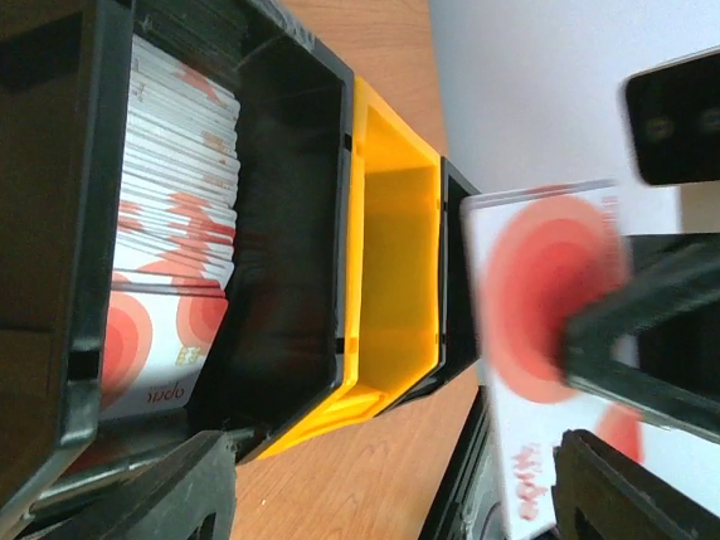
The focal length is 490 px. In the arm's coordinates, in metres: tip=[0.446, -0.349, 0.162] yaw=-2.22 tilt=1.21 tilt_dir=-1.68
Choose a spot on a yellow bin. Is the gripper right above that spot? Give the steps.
Yellow bin: at (393, 329)
Going straight down, the gripper lands: left of the picture
Gap right in the picture: about 0.208 m
Gap up in the picture: about 0.020 m
Picture right, in the arm's axes = (cos(yaw), sin(yaw)) = (cos(-2.22), sin(-2.22)) = (-0.605, -0.797)
Picture up, in the arm's axes = (-sin(yaw), cos(yaw)) = (0.797, -0.605)
Move = gap right * picture right + gap up * picture up = 0.208 * (-0.605, -0.797) + 0.020 * (0.797, -0.605) = (-0.110, -0.178) m
Target = tip + move = (0.446, -0.349) + (-0.110, -0.178) = (0.336, -0.527) m
Length of the move = sqrt((-0.110)^2 + (-0.178)^2) = 0.209 m
Lined up (within 0.02 m)? 0.209 >= 0.02, so no
